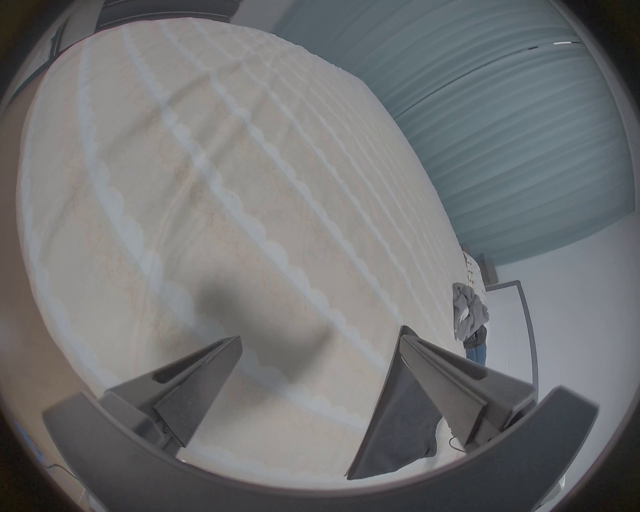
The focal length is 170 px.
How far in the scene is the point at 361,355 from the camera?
0.570ft

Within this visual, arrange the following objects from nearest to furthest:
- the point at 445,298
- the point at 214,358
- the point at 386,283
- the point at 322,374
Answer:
1. the point at 214,358
2. the point at 322,374
3. the point at 386,283
4. the point at 445,298

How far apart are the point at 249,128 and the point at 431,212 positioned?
2.298 feet

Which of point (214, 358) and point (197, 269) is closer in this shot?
point (214, 358)

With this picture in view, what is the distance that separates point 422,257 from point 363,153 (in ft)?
0.885

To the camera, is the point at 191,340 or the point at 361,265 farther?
the point at 361,265

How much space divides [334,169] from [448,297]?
0.538 m

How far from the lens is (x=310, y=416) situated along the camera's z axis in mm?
116

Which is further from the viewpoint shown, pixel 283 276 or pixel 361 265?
pixel 361 265

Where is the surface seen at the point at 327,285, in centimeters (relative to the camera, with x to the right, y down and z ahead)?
(0.8, 2.8, 16.9)

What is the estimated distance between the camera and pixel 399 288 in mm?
262

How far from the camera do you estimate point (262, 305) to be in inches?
4.84

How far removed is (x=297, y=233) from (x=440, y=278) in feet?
1.605

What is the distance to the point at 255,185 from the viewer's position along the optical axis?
146 millimetres

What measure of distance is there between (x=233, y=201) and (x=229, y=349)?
0.108 metres

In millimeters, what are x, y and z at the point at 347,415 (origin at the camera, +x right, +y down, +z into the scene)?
(29, 164, 138)

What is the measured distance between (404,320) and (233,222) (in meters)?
0.270

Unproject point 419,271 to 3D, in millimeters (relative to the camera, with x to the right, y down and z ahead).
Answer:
(215, 33, 340)

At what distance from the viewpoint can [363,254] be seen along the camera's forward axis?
0.220 metres

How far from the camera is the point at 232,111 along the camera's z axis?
0.143 m

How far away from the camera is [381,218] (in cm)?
28.2

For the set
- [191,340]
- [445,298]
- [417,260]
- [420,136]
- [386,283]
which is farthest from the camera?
[420,136]

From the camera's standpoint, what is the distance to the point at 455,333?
1.535ft
